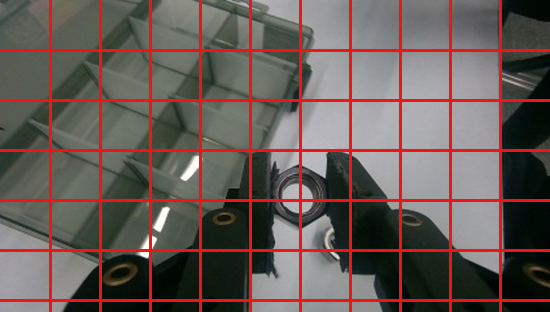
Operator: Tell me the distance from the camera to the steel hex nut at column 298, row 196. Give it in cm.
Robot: 19.8 cm
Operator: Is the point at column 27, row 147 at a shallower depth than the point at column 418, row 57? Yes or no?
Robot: Yes
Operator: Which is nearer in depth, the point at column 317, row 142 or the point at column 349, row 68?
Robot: The point at column 317, row 142
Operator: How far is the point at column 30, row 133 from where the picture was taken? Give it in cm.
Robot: 16.1 cm
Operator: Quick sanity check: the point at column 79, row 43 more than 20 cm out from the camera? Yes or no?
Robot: Yes
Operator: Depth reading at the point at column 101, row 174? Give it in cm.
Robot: 19.1 cm
